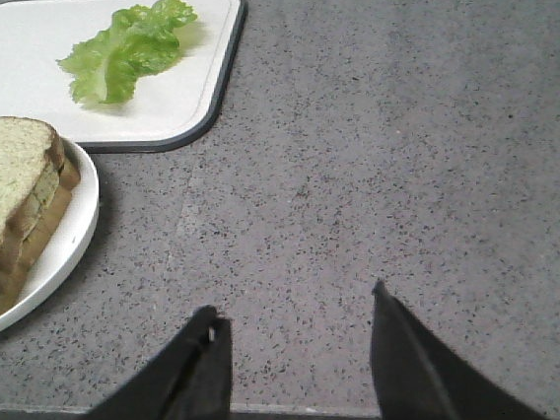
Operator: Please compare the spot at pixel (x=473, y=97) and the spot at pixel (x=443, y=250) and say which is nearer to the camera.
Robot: the spot at pixel (x=443, y=250)
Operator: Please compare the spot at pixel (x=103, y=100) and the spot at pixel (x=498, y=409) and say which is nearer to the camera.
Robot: the spot at pixel (x=498, y=409)
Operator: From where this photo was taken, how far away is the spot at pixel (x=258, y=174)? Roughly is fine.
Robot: 36 cm
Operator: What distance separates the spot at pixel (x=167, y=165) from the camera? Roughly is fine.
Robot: 37 cm
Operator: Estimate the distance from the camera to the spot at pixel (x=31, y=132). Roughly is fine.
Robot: 35 cm
